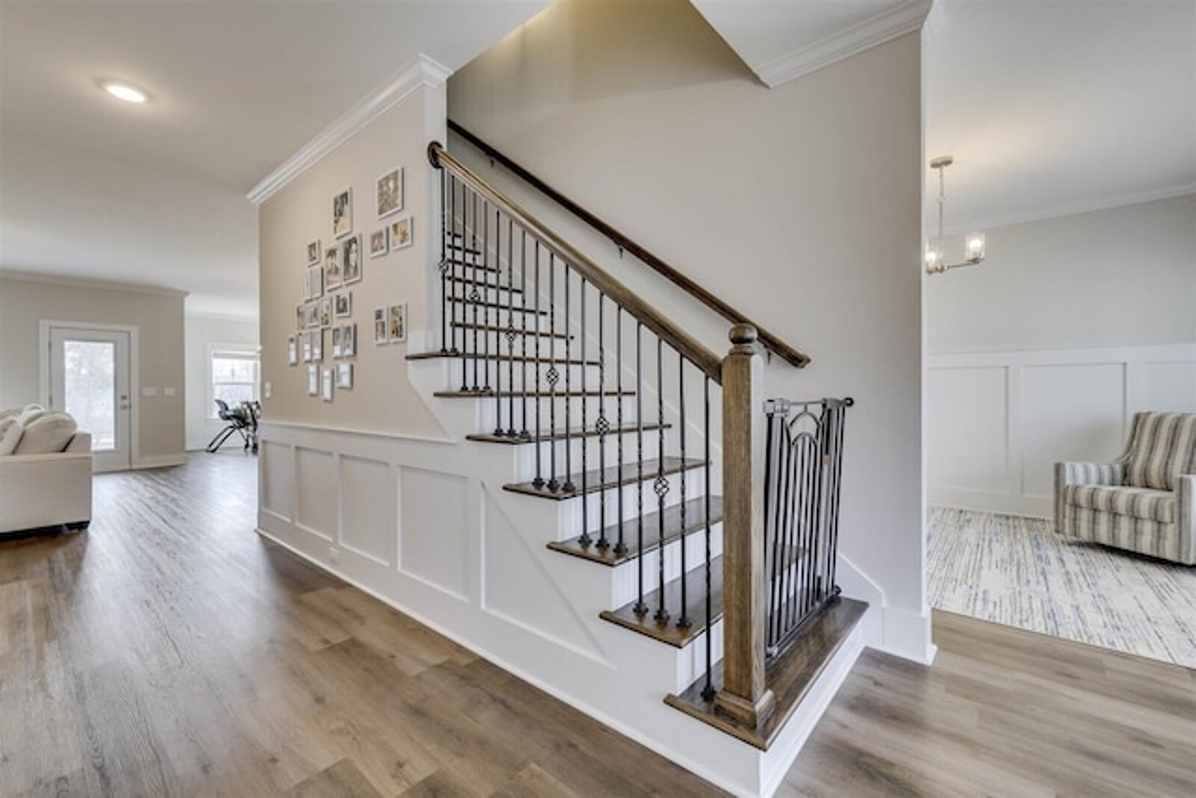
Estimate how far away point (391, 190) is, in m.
2.61
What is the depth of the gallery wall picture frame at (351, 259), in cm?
289.8
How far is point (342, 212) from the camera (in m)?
2.96
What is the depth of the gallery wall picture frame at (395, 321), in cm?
253.7
